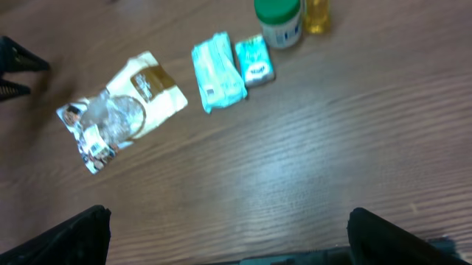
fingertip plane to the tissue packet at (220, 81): 33 cm
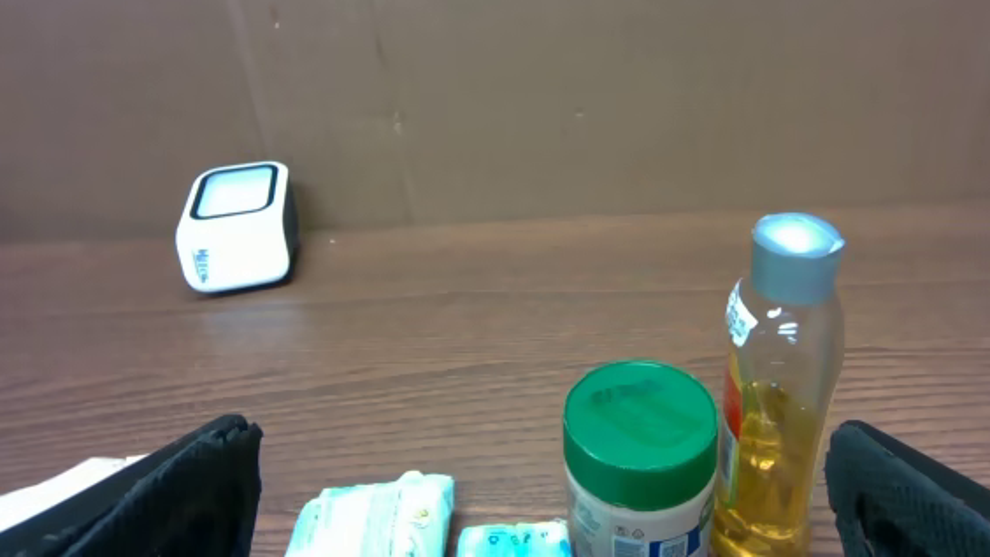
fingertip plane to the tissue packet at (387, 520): 11 cm
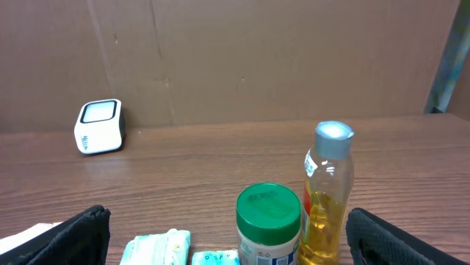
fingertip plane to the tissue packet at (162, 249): 11 cm
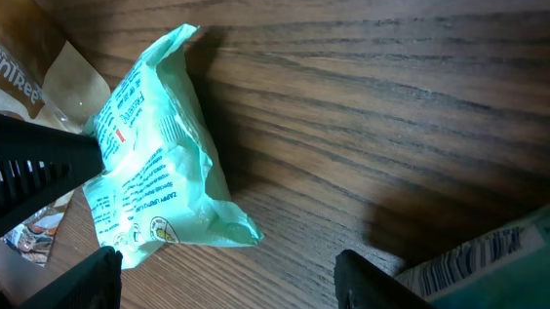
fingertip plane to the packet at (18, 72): 13 cm
